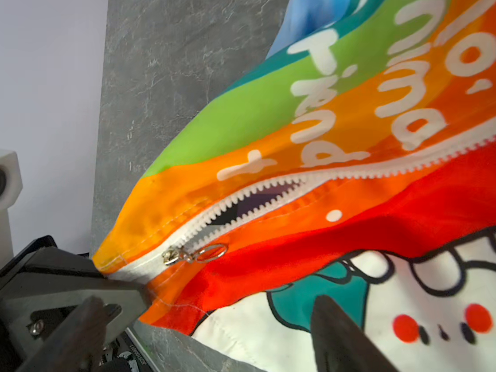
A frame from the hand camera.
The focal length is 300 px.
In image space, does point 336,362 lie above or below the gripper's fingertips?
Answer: below
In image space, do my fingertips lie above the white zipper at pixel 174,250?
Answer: no
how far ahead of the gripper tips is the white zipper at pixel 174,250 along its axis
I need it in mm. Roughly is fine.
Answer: 54 millimeters
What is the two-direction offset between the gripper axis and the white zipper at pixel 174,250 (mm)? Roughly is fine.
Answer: 16 millimeters to the left / 30 millimeters down
